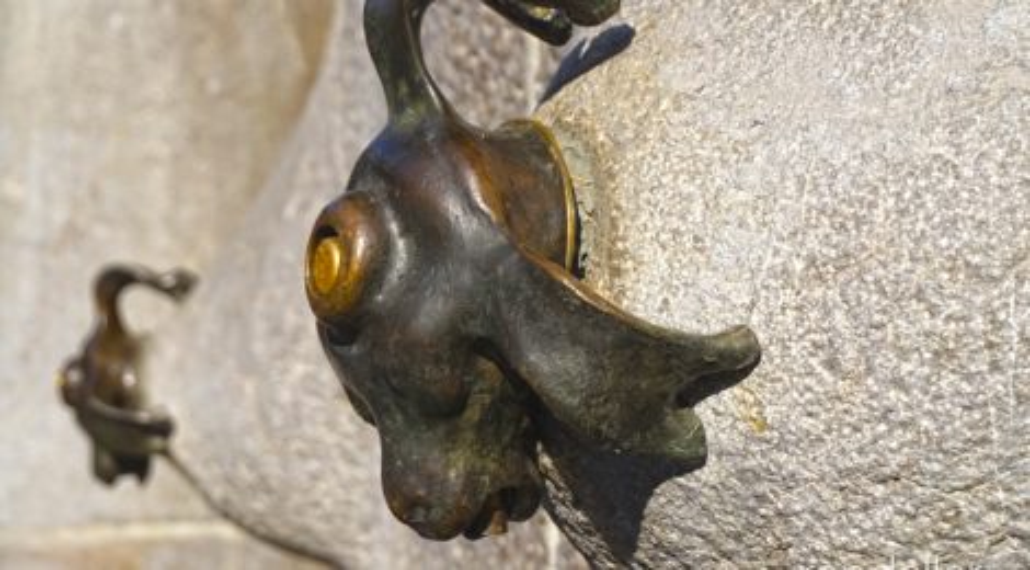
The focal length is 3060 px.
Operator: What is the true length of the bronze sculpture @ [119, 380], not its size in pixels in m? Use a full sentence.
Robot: From one end to the other, the bronze sculpture @ [119, 380] is roughly 0.24 m.
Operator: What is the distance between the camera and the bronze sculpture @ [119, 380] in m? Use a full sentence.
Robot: From the lens, the bronze sculpture @ [119, 380] is about 3.38 m away.
